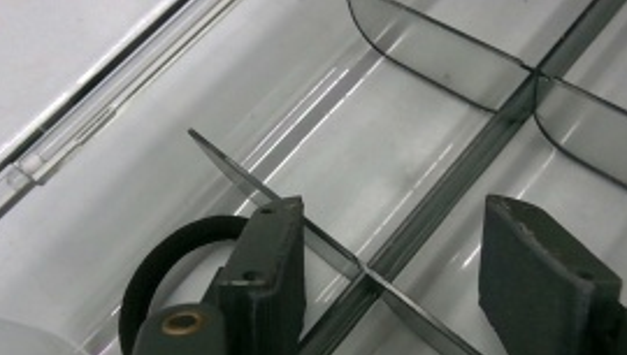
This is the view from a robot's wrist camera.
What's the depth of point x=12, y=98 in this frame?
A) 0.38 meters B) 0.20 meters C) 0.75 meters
B) 0.20 meters
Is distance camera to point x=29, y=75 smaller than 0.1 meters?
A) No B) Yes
A) No
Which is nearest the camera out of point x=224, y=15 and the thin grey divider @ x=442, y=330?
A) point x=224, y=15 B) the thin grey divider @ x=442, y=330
B) the thin grey divider @ x=442, y=330
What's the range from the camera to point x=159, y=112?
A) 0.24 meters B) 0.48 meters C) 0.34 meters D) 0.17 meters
D) 0.17 meters
